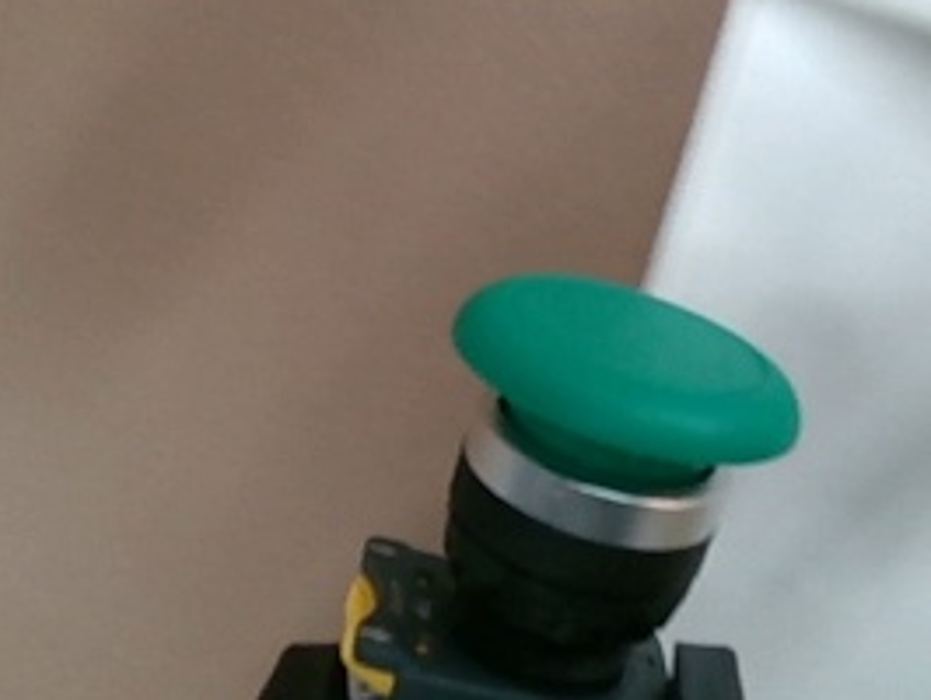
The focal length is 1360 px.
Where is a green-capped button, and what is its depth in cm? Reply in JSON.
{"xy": [631, 390], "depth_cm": 14.1}
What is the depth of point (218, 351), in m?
0.307
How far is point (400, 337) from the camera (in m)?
0.301
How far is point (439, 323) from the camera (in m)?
0.300
